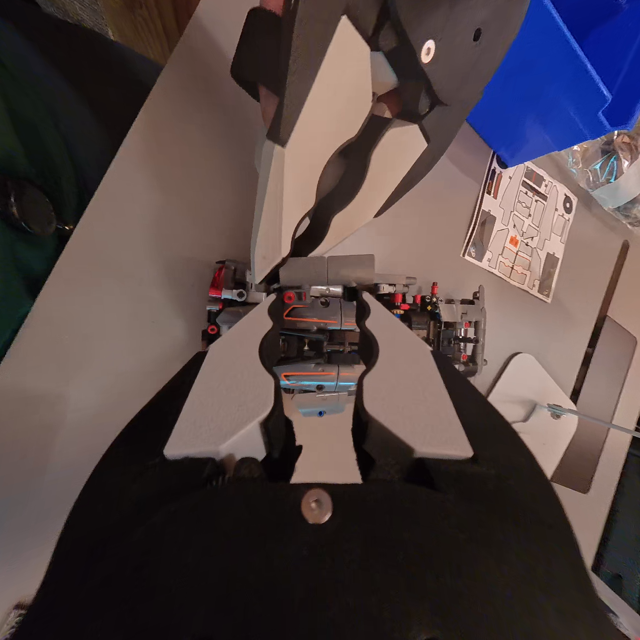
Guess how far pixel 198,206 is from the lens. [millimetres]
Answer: Pixel 198,206 sits about 216 millimetres away.
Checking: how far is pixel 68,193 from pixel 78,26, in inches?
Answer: Estimated: 8.0 inches.
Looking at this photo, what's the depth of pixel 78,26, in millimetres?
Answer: It's 268 millimetres away.
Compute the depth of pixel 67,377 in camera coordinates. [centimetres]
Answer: 19.4 centimetres, roughly.
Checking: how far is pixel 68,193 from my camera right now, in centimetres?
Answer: 21.5 centimetres from the camera.
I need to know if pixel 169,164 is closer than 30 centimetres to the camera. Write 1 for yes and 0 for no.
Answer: 1
